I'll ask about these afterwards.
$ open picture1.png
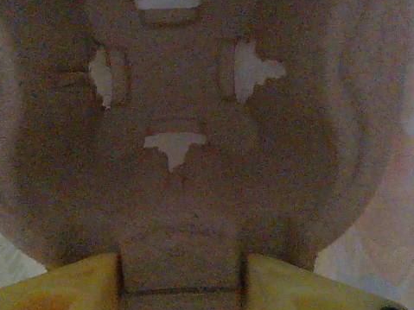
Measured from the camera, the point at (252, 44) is 10.7 cm away.
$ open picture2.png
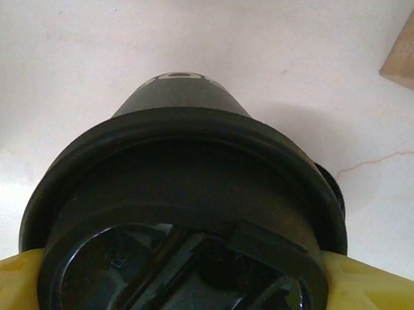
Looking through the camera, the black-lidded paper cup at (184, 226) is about 6.8 cm away.
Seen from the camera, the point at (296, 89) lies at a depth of 25.4 cm.
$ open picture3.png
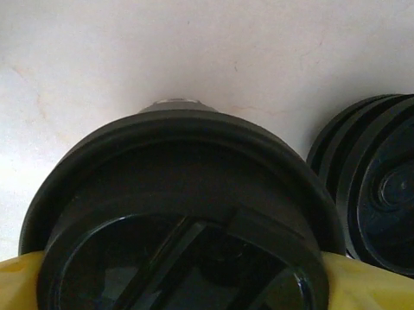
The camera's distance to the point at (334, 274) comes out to 8.1 cm.
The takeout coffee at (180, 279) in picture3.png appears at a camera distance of 7.8 cm.
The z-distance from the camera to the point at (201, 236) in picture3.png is 7.4 cm.
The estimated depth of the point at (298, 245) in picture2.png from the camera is 7.0 cm.
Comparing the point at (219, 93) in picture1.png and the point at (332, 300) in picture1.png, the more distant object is the point at (219, 93) in picture1.png.
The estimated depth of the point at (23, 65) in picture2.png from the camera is 23.8 cm.
